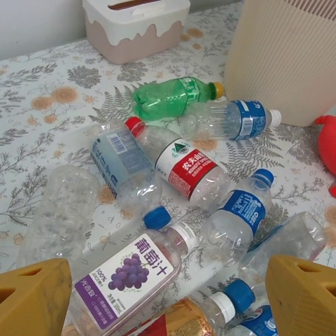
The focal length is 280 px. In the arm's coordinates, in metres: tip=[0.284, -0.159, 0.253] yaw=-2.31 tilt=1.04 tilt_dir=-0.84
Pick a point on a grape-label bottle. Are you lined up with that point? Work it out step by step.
Grape-label bottle: at (127, 280)
Spot straight below the gripper: (130, 325)
Gap right in the image ≈ -0.007 m
Gap up in the image ≈ 0.039 m
Image right, in the arm's axes = (cos(yaw), sin(yaw)) = (cos(-2.31), sin(-2.31)) = (-0.674, -0.739)
Image up, in the arm's axes = (-sin(yaw), cos(yaw)) = (0.739, -0.674)
Move = gap right × image right + gap up × image up = -0.007 × (-0.674, -0.739) + 0.039 × (0.739, -0.674) = (0.034, -0.021) m
Goal = tip + move = (0.284, -0.159) + (0.034, -0.021) = (0.318, -0.180) m
Distance to move = √(0.034² + (-0.021)²) = 0.040 m
Lined up (within 0.02 m)? 0.040 ≥ 0.02, so no
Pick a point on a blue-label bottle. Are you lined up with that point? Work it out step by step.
Blue-label bottle: at (236, 119)
Spot straight below the gripper: (130, 325)
Gap right in the image ≈ 0.146 m
Gap up in the image ≈ 0.281 m
Image right, in the arm's axes = (cos(yaw), sin(yaw)) = (cos(-2.31), sin(-2.31)) = (-0.674, -0.739)
Image up, in the arm's axes = (-sin(yaw), cos(yaw)) = (0.739, -0.674)
Move = gap right × image right + gap up × image up = 0.146 × (-0.674, -0.739) + 0.281 × (0.739, -0.674) = (0.109, -0.297) m
Goal = tip + move = (0.284, -0.159) + (0.109, -0.297) = (0.393, -0.456) m
Distance to move = √(0.109² + (-0.297)²) = 0.316 m
Lined up (within 0.02 m)? 0.316 ≥ 0.02, so no
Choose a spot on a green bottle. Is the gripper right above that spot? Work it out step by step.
Green bottle: at (173, 98)
Spot straight below the gripper: (130, 325)
Gap right in the image ≈ 0.046 m
Gap up in the image ≈ 0.311 m
Image right, in the arm's axes = (cos(yaw), sin(yaw)) = (cos(-2.31), sin(-2.31)) = (-0.674, -0.739)
Image up, in the arm's axes = (-sin(yaw), cos(yaw)) = (0.739, -0.674)
Move = gap right × image right + gap up × image up = 0.046 × (-0.674, -0.739) + 0.311 × (0.739, -0.674) = (0.199, -0.244) m
Goal = tip + move = (0.284, -0.159) + (0.199, -0.244) = (0.483, -0.403) m
Distance to move = √(0.199² + (-0.244)²) = 0.315 m
Lined up (within 0.02 m)? 0.315 ≥ 0.02, so no
